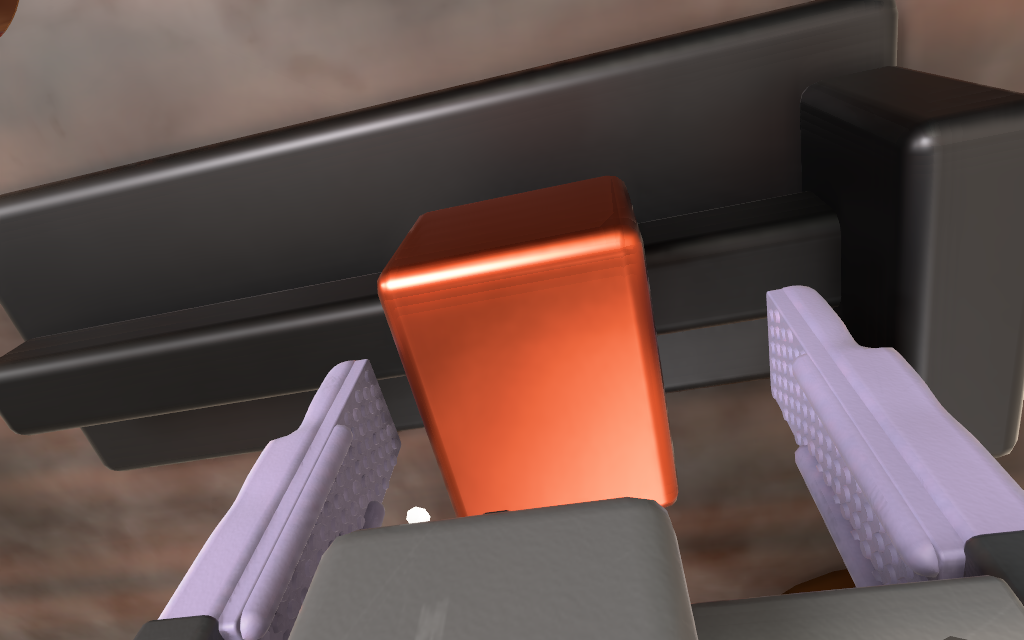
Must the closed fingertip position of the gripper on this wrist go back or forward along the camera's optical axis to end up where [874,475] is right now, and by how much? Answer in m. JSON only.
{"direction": "back", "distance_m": 0.066}

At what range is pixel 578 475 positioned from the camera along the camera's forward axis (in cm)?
15.8

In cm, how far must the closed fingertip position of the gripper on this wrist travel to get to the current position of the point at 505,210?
4.4

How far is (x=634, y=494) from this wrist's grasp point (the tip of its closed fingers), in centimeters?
3.5

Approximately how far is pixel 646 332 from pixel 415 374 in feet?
0.177

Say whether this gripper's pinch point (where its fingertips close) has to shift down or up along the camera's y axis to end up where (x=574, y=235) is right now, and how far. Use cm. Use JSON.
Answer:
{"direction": "up", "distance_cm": 3.1}

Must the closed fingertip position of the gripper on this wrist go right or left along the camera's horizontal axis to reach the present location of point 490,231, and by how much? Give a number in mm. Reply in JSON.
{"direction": "left", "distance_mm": 19}

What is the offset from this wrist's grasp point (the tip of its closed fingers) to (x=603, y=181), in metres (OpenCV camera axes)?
(0.010, -0.049, 0.007)

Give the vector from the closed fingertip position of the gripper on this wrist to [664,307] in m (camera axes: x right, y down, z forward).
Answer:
(0.031, -0.017, 0.030)

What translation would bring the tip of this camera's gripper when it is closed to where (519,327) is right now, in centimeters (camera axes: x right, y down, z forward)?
(-1.2, -1.2, -1.6)

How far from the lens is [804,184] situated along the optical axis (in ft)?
0.646

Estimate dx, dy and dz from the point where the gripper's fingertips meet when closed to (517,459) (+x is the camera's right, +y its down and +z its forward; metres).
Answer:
(-0.012, 0.021, 0.000)

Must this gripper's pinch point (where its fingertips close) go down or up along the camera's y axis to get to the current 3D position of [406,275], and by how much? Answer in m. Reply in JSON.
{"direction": "up", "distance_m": 0.023}

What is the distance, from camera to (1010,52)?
0.197 metres

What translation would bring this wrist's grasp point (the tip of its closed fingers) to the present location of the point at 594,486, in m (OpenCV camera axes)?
(0.007, 0.028, 0.002)

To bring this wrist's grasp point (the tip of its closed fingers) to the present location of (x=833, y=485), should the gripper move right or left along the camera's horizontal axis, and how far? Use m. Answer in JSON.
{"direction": "right", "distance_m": 0.044}

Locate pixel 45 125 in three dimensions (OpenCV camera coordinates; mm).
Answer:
(-170, -71, 232)

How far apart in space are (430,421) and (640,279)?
61 mm

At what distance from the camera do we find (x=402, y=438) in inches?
11.18

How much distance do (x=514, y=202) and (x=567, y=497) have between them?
0.253 feet
